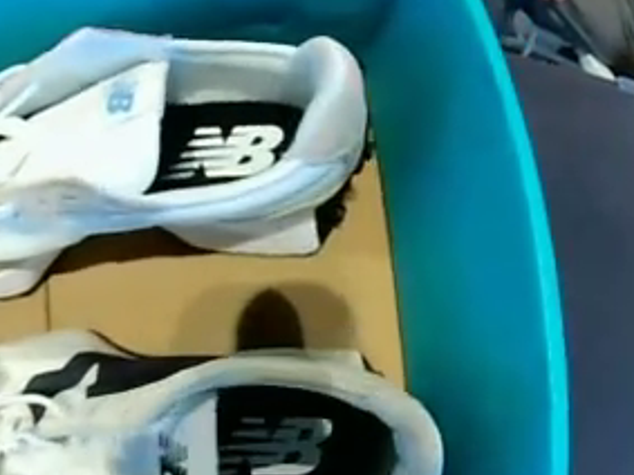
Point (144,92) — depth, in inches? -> Approximately 6.9 in.
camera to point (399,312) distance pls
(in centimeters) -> 28.2 cm or so.
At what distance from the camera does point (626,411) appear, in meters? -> About 0.311 m from the camera.
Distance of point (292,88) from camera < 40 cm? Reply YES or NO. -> YES
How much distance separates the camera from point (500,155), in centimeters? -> The camera is 17.7 cm from point (500,155).
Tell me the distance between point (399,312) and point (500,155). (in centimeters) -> I'd say 13.4 cm.
